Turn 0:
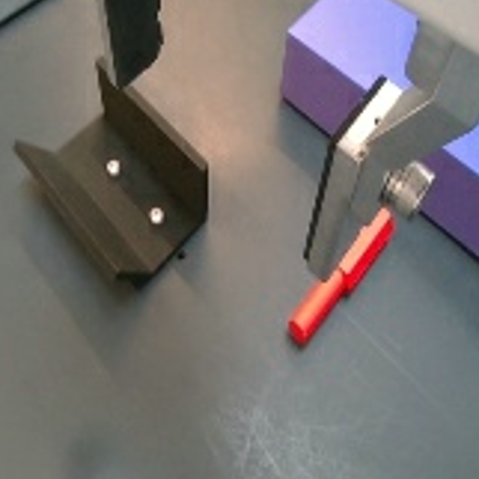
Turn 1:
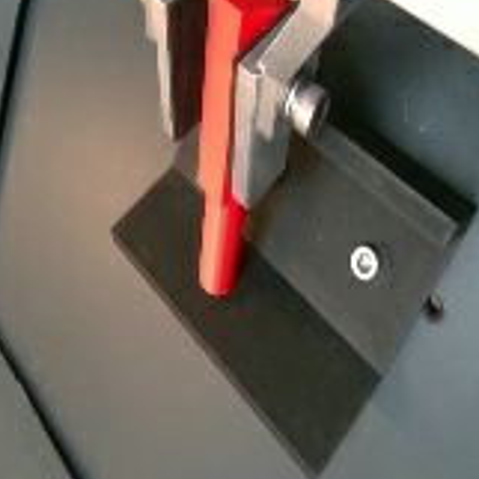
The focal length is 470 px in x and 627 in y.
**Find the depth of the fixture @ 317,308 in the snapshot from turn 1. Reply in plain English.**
Depth: 19.5 centimetres.

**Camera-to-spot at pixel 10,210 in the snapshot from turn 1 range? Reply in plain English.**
The camera is 31.8 centimetres from the spot at pixel 10,210 in the snapshot from turn 1.

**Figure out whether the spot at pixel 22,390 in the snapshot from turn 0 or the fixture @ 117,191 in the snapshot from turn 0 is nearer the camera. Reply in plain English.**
Should be the spot at pixel 22,390 in the snapshot from turn 0.

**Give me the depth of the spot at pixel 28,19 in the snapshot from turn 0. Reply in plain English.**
I'd say 44.3 centimetres.

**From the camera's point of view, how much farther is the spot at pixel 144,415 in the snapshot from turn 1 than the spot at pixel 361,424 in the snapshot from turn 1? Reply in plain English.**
6.7 centimetres behind.

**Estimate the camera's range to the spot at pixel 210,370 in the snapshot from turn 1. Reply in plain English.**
That's 23.5 centimetres.

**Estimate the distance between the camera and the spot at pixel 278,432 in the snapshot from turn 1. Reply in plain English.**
It's roughly 17.3 centimetres from the lens.

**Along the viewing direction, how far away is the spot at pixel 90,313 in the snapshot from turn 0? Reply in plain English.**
31.4 centimetres or so.

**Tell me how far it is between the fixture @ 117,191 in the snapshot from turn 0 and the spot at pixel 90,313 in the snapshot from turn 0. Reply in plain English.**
Looks like 7.7 centimetres.

